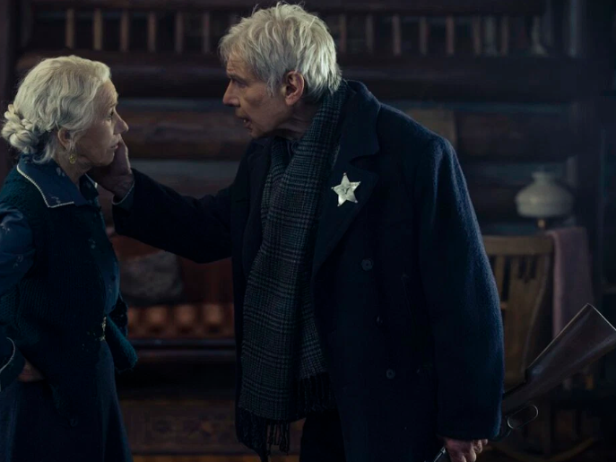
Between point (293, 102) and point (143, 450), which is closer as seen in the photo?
point (293, 102)

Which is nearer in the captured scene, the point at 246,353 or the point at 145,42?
the point at 246,353

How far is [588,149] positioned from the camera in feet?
39.4

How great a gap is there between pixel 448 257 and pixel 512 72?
743 cm

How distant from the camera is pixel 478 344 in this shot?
180 inches

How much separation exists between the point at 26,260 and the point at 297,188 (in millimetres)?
743

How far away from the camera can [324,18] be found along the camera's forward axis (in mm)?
12013

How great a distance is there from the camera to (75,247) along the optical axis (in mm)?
4630

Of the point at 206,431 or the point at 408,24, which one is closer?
the point at 206,431

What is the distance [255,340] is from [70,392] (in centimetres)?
55

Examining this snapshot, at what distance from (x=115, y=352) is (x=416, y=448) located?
852 millimetres

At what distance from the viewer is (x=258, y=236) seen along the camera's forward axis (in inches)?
197

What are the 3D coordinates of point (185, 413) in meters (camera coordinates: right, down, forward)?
(-0.60, 0.89, 9.74)

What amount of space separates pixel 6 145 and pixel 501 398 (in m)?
6.89

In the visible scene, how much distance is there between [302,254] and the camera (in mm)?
4720

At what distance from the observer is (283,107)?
487 cm

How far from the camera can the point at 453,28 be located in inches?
473

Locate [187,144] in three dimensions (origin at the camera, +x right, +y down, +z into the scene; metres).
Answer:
(-0.72, -0.52, 11.91)

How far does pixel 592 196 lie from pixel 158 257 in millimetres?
2727

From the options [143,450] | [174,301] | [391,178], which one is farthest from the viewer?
[174,301]

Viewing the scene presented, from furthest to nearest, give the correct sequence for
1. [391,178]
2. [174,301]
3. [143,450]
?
[174,301], [143,450], [391,178]

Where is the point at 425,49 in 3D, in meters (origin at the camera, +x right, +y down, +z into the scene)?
(0.70, -1.08, 11.84)

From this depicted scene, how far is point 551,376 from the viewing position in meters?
4.96
